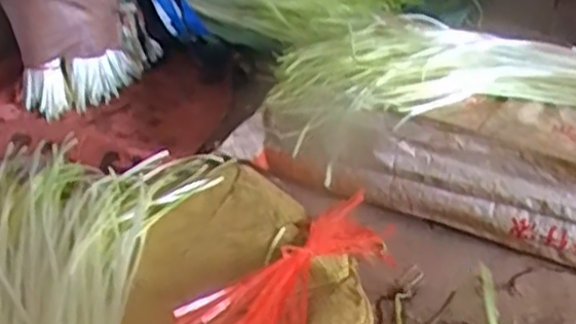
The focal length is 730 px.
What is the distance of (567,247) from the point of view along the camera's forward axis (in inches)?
37.43

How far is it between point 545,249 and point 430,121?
0.765 feet

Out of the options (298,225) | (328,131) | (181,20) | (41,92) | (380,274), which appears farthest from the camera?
(181,20)

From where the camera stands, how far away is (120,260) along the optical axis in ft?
2.665

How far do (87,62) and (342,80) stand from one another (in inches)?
20.06

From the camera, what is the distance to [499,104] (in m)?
1.042

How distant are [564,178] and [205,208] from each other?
0.459 metres

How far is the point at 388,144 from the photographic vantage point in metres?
0.995

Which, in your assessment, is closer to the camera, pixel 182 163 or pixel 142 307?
pixel 142 307

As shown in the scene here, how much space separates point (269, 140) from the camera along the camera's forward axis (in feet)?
3.697

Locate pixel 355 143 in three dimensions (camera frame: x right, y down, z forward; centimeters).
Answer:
(9.3, -2.5, 99.9)

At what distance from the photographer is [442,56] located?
1.043 m

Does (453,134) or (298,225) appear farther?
(453,134)

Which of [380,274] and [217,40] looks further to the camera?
[217,40]

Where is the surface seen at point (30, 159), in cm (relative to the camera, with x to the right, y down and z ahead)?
(-35.3, -0.3, 101.9)

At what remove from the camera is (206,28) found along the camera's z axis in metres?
1.598

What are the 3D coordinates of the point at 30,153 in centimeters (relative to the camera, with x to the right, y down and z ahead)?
(-35.7, -1.2, 103.1)

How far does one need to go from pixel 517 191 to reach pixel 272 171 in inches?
15.42

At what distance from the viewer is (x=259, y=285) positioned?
0.754 metres

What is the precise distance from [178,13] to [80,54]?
239 mm

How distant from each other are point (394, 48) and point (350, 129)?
0.153m

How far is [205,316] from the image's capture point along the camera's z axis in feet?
2.360

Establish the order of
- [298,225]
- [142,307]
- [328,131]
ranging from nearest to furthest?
1. [142,307]
2. [298,225]
3. [328,131]
